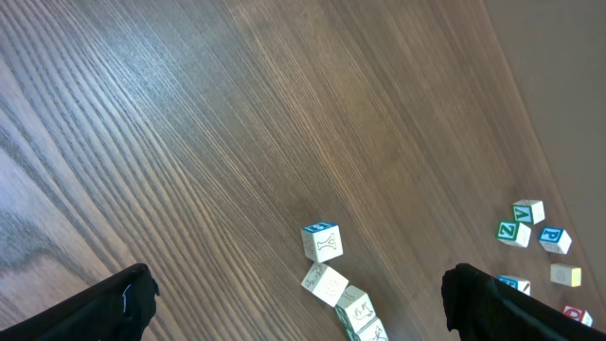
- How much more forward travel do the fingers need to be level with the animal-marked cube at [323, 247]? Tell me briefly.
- 6.5 inches forward.
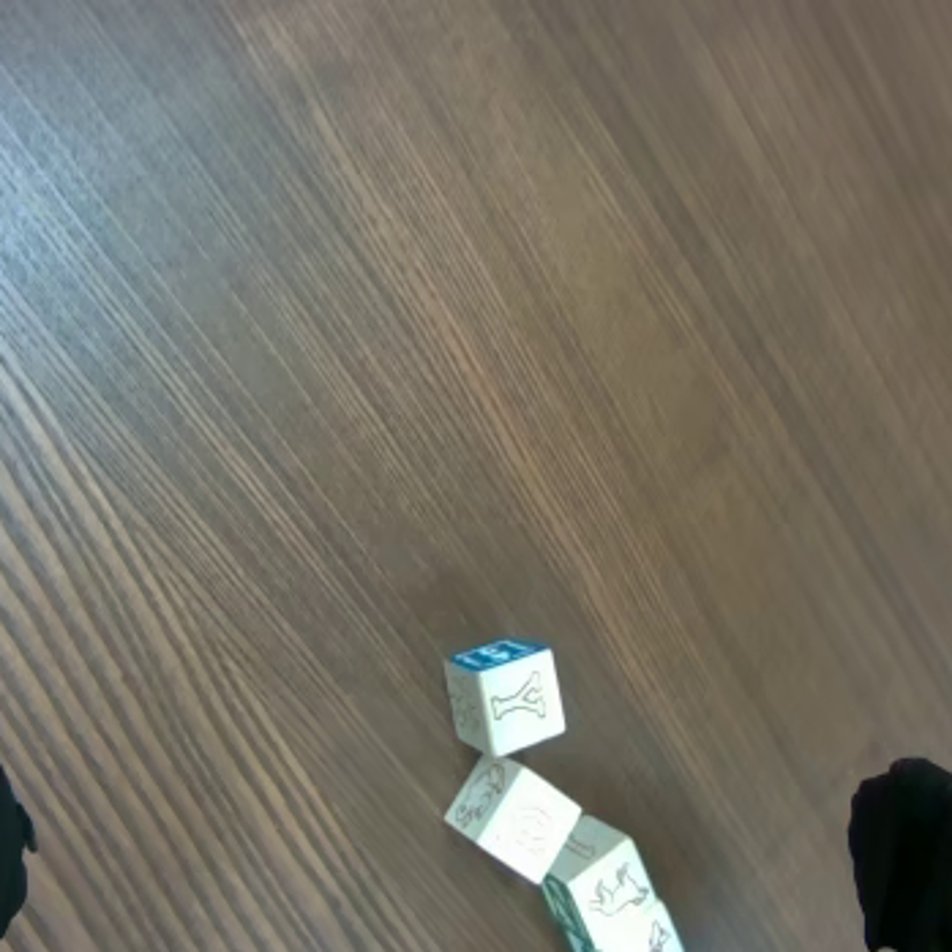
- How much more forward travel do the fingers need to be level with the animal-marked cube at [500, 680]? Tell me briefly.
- 6.6 inches forward.
